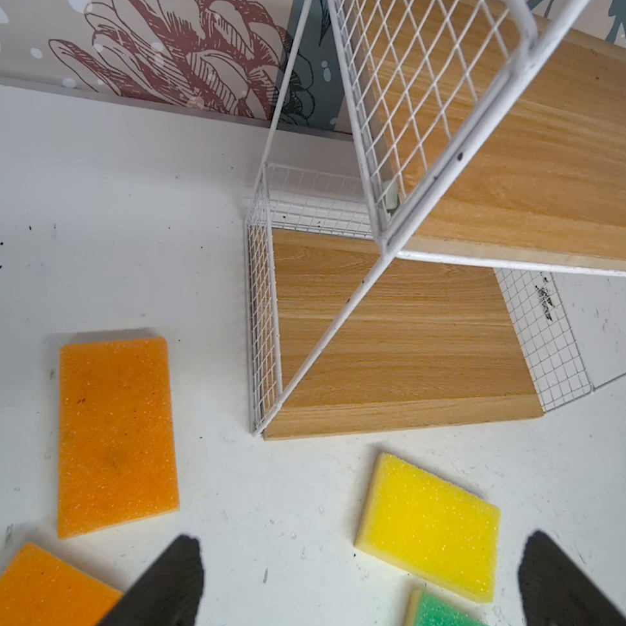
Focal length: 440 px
Query: Which would a vertical shutter slit moving right-to-left across the frame expose last, the orange foam sponge located at x=117, y=448 or the yellow foam sponge located at x=427, y=526?
Result: the orange foam sponge
Query: Sweeping the orange foam sponge located at x=117, y=448 closer to the yellow foam sponge located at x=427, y=526: fingers go on which side of the orange foam sponge located at x=117, y=448, right or left, in the camera view?
Result: left
